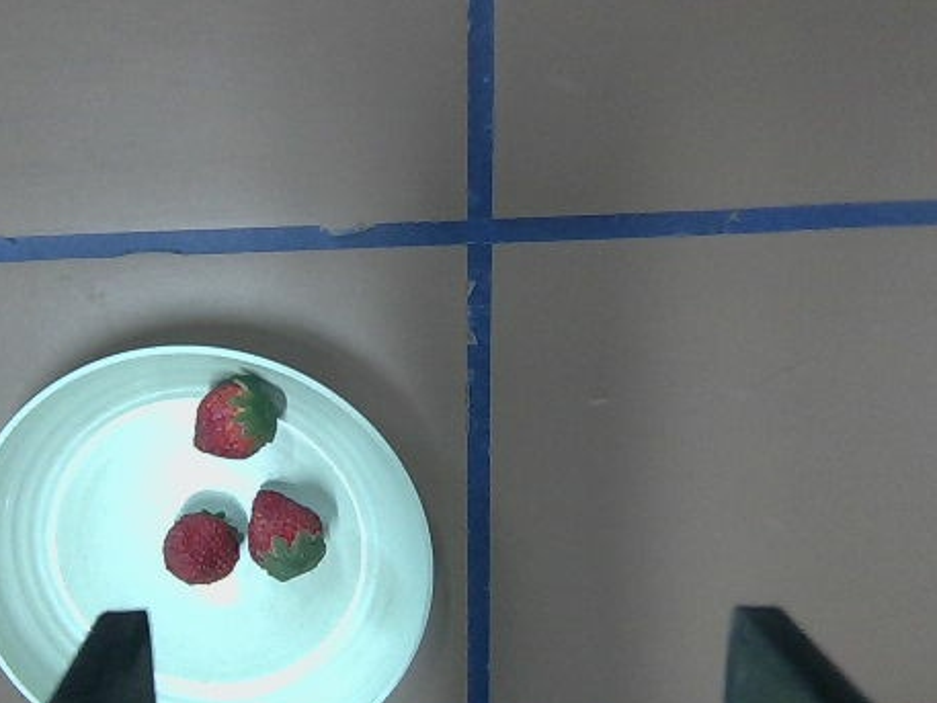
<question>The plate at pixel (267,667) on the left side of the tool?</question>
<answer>yep</answer>
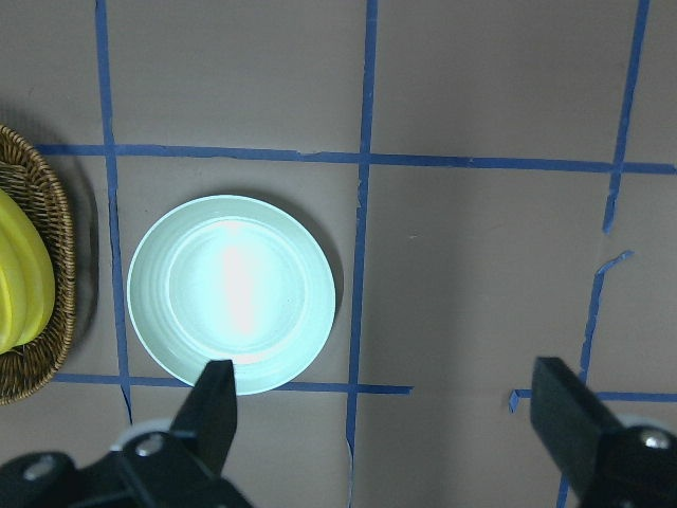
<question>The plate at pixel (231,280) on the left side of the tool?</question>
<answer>yep</answer>
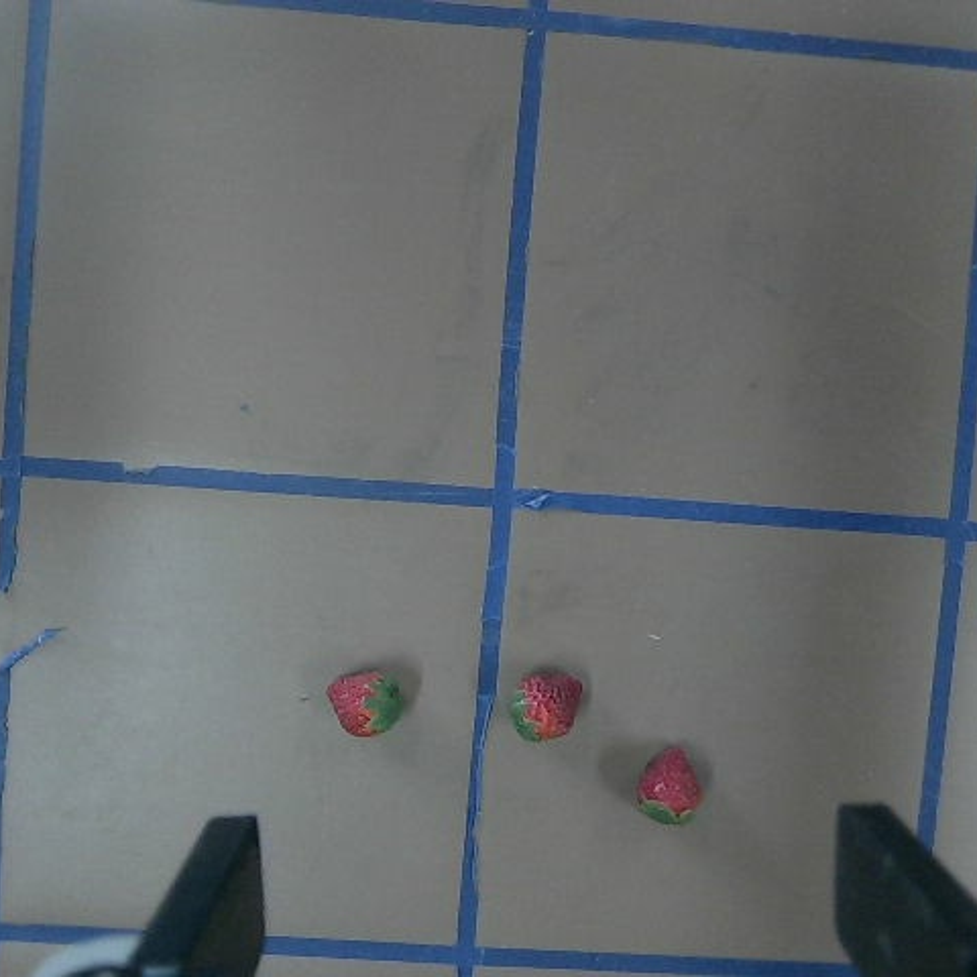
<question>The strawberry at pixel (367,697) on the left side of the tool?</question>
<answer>yep</answer>
